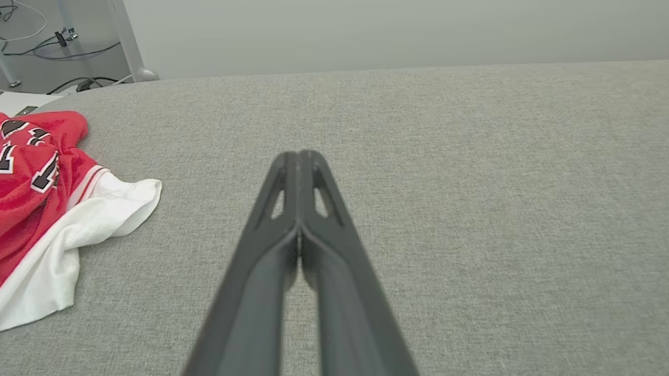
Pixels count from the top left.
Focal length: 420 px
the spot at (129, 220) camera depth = 28.1 cm
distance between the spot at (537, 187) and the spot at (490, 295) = 9.7 cm
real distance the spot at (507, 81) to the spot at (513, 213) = 19.3 cm
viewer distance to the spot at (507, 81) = 42.9 cm
